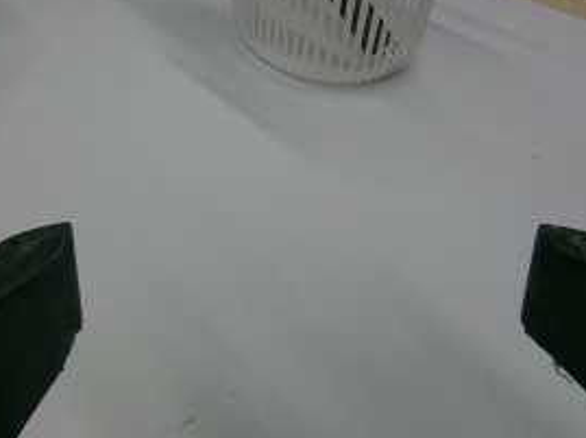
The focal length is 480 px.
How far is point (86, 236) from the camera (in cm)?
21.4
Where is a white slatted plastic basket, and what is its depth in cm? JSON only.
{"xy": [334, 5], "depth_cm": 24.8}
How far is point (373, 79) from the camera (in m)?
0.293
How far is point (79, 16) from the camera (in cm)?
34.9
